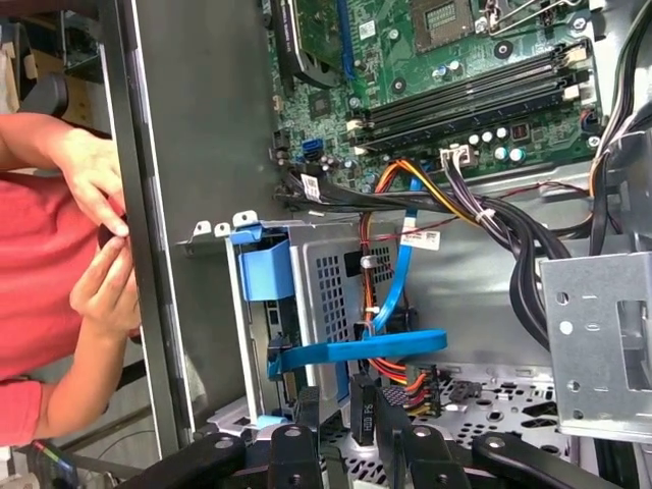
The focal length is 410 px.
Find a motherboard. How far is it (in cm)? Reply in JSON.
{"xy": [383, 80], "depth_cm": 31.7}
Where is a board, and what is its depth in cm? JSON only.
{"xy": [388, 56], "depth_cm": 31.3}
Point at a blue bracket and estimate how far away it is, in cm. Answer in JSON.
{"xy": [420, 341], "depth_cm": 17.9}
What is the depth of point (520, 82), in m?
0.259
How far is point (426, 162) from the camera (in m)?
0.283
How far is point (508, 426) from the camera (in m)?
0.230
